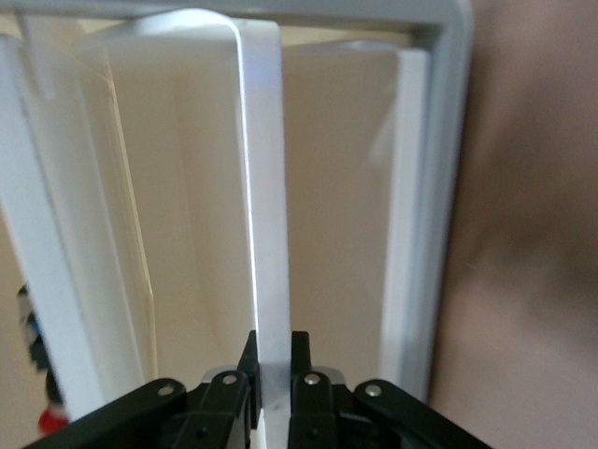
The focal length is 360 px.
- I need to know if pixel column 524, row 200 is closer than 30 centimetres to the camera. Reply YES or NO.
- YES
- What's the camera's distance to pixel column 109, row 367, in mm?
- 133 millimetres
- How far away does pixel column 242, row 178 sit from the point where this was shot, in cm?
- 25.5 centimetres
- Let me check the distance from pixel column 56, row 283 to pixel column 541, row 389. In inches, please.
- 6.8 inches
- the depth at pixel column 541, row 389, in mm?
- 135 millimetres
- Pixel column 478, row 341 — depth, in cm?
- 16.0 centimetres
